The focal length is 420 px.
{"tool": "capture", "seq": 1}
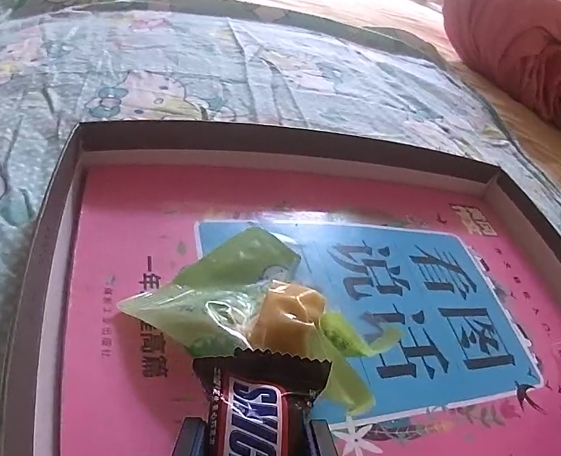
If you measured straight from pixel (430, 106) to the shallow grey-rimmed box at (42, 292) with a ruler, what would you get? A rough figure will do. Close to 446 millimetres.
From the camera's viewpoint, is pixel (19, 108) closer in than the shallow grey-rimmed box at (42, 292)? No.
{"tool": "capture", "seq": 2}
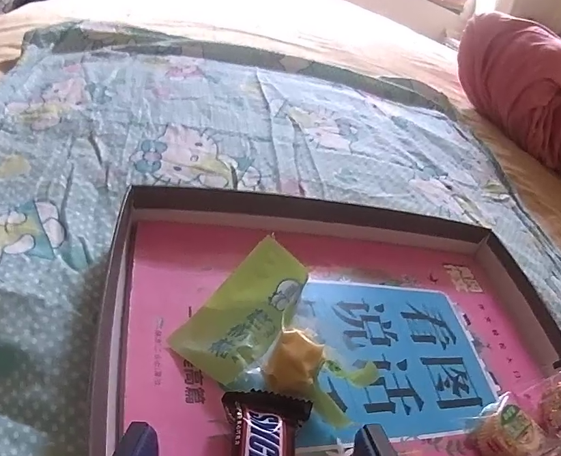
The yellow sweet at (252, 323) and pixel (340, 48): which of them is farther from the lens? Pixel (340, 48) is the more distant one.
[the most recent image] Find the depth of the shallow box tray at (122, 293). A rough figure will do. About 217 millimetres from the camera.
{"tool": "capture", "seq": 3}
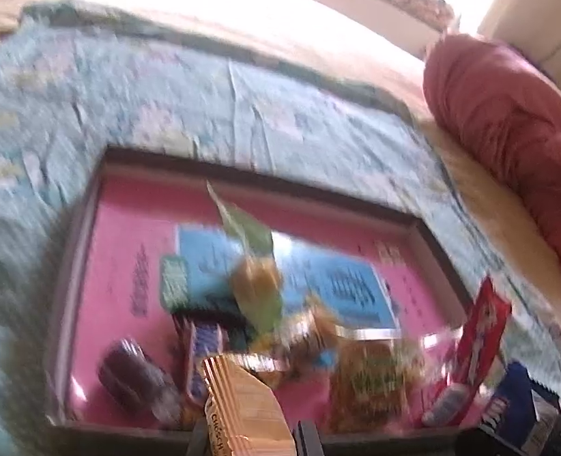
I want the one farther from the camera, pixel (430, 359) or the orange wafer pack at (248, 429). Pixel (430, 359) lies farther out.
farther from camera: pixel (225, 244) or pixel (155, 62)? The farther one is pixel (155, 62).
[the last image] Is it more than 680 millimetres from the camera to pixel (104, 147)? No.
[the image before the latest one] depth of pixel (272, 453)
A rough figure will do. Somewhere near 152 millimetres.
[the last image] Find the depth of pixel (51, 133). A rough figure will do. The depth is 329 millimetres.
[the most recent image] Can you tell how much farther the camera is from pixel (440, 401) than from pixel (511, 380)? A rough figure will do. 73 millimetres behind.
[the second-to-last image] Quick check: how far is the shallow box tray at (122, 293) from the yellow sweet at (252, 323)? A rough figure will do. They're about 74 millimetres apart.
